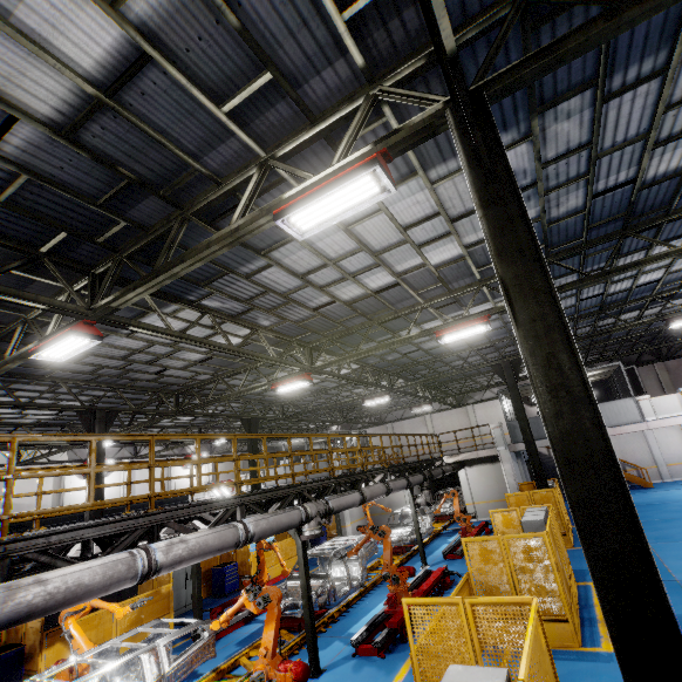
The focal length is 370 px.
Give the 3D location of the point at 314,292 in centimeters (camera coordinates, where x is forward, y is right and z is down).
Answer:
(1062, -72, -135)

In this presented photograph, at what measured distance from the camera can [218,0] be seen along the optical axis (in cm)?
404

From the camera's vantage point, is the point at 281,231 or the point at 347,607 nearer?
the point at 281,231

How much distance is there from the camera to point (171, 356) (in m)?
13.6

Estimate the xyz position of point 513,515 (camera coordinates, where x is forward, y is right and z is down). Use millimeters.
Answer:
(12071, 5755, 5780)

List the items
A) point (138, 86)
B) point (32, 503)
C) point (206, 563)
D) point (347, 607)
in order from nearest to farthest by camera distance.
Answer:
point (138, 86) → point (347, 607) → point (206, 563) → point (32, 503)

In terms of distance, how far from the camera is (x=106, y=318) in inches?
313

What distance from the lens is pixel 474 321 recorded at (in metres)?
11.2

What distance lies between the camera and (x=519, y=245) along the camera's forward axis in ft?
11.7

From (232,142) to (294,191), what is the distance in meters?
1.30

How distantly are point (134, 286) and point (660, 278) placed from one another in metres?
17.2

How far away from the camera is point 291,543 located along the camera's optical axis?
19.5 metres

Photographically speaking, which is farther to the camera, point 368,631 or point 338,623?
point 338,623

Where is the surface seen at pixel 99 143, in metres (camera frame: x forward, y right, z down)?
(5.46, -3.37, -2.75)

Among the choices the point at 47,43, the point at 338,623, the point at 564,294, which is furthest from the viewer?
the point at 564,294

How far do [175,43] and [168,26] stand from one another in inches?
6.9

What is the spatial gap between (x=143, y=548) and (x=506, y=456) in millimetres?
18424

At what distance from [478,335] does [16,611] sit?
16.6m

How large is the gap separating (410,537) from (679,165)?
16679 millimetres

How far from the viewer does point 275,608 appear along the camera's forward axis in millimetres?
7121

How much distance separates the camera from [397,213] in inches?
310

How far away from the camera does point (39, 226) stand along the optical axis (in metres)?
6.78

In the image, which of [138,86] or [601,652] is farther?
[601,652]
